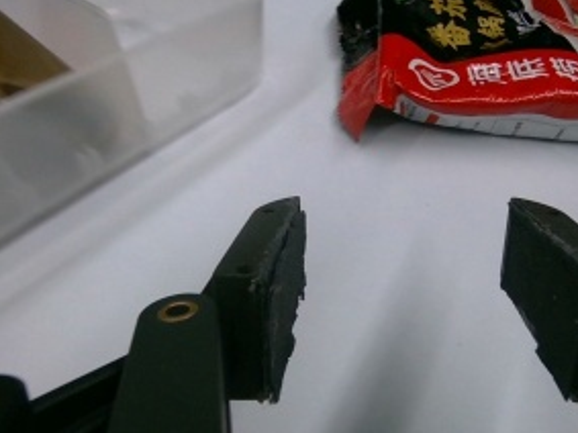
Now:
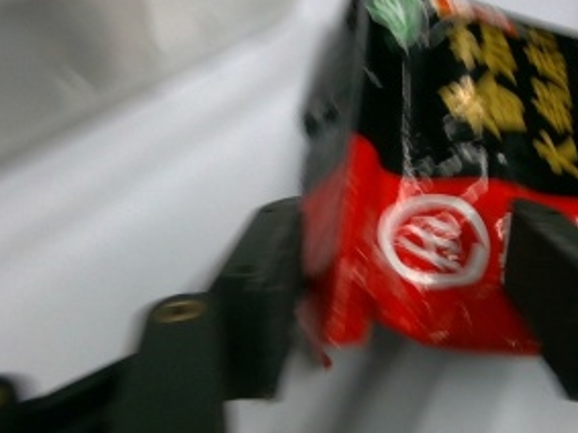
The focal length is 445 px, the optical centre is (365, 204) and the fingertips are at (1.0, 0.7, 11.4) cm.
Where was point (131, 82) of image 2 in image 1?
[135, 150]
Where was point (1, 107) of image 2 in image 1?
[38, 176]
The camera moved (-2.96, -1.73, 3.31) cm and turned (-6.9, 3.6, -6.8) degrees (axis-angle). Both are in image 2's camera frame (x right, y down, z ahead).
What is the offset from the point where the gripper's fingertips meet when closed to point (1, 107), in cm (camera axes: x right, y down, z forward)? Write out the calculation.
Same point in image 1: (38, 176)
Lens distortion: small
Without the rotation = (38, 176) rotated by (6.9, -3.6, 6.8) degrees = (-5, 75)
Parallax in y = 75 − 107 = -32 px
Pixels from centre = 75 − 204 = -129 px
Depth = (focal length × move down − pixels from centre × move ahead) ÷ parallax = (445 × (-1.73) − (-129) × 3.31) ÷ (-32) = (-769.85 − (-426.99)) ÷ (-32) = -342.86 ÷ (-32) = 10.7 cm
Right of the camera ≈ -8.9 cm
Down from the camera ≈ -2.4 cm
From the fingertips = (right, down, depth) − fingertips = (-8.9, -2.4, 10.7) − (1.0, 0.7, 11.4) = (-9.9, -3.1, -0.7) cm
If I closed now, would that point be between the fingertips? no
